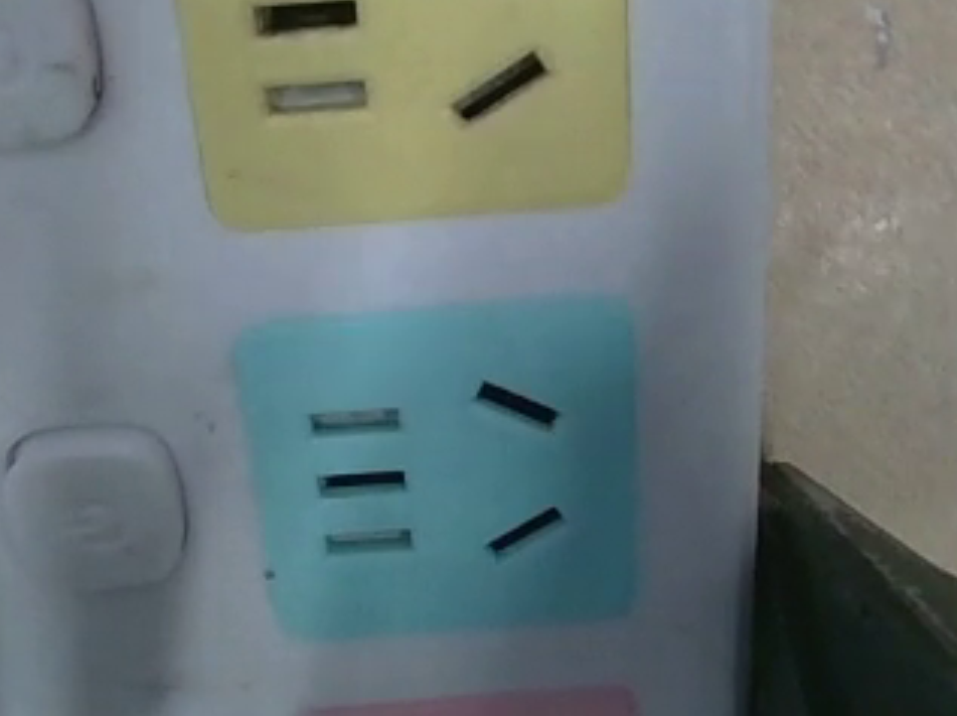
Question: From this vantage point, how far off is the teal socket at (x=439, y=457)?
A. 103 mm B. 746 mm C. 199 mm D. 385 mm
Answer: A.

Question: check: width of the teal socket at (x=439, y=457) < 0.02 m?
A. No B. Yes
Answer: A.

